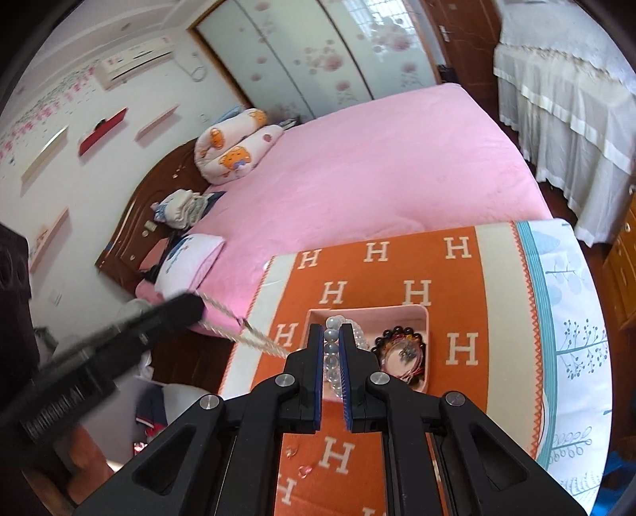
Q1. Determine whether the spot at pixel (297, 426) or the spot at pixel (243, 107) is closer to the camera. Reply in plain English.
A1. The spot at pixel (297, 426) is the nearer one.

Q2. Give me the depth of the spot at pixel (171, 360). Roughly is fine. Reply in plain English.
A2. Approximately 4 feet.

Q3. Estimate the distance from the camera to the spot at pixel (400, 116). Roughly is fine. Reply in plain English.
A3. Somewhere near 4 feet.

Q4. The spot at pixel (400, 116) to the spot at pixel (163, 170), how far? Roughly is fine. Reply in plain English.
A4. approx 6 feet

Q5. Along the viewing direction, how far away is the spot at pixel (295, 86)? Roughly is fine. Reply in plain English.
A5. I'd estimate 7 feet.

